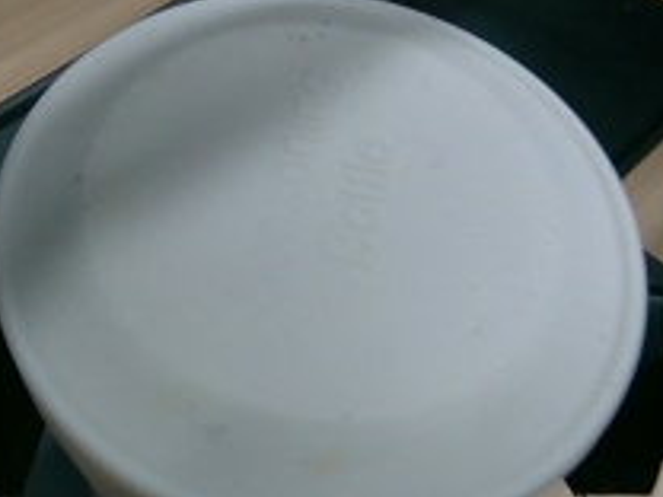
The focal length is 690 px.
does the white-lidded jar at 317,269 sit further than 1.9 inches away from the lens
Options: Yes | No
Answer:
Yes
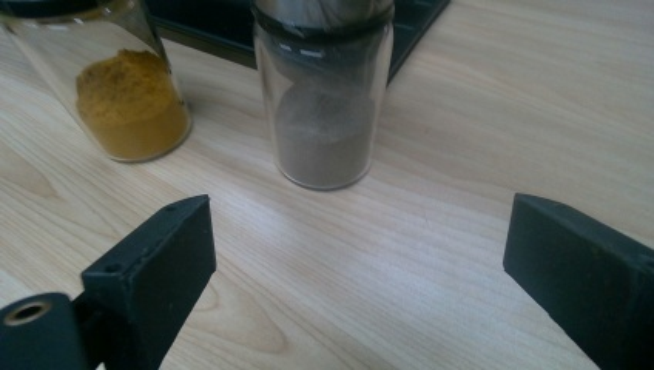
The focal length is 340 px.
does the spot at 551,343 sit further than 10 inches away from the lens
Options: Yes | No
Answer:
No
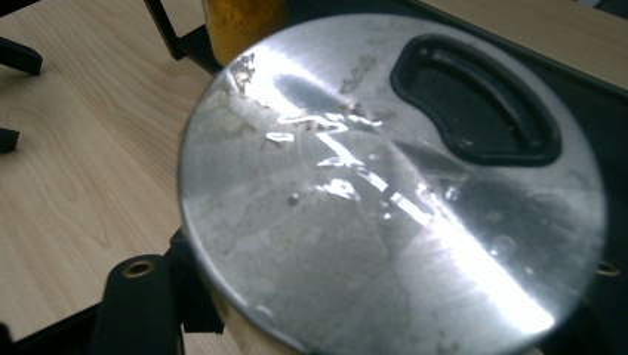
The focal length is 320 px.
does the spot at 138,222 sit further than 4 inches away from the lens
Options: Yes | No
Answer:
Yes
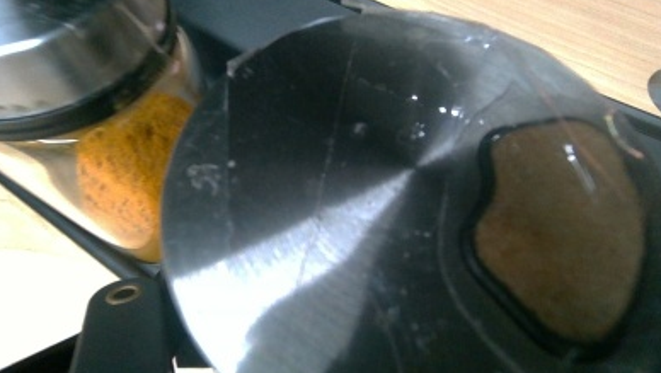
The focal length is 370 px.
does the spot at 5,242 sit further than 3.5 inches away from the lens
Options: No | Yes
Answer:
Yes
